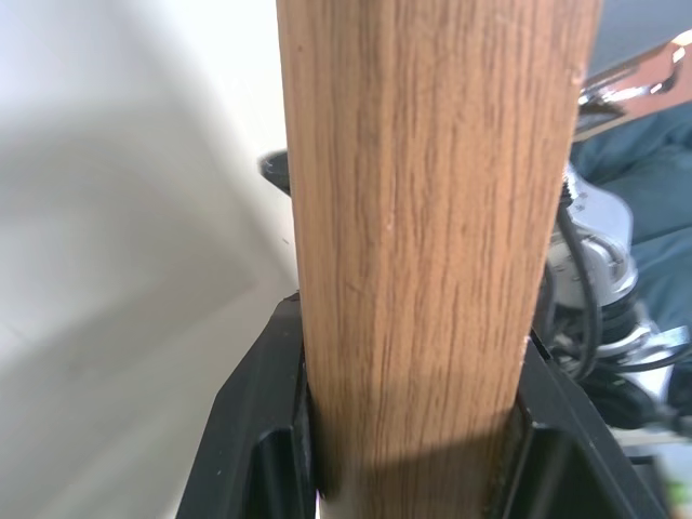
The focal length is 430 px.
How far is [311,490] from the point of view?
0.214 ft

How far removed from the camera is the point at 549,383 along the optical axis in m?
0.063

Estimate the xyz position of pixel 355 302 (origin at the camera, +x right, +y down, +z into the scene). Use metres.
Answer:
(0.001, 0.005, 0.052)

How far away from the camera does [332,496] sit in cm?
6.6

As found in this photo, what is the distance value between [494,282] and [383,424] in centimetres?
2.4

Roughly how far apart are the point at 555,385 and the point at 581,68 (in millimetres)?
43

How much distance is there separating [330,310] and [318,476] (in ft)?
0.101

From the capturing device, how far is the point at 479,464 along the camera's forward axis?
0.062m

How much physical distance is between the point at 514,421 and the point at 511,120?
4.0 cm

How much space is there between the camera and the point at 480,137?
4.7 cm

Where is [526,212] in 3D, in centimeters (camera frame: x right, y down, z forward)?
(2.1, -0.6, 5.1)

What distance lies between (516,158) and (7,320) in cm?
12.5

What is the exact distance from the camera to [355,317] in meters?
0.052

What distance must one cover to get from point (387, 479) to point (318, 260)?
0.110 feet

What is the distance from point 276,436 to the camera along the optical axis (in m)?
0.056

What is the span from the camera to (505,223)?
51mm

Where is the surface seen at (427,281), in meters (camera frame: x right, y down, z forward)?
(0.010, 0.002, 0.050)

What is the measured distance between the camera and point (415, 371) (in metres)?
0.054
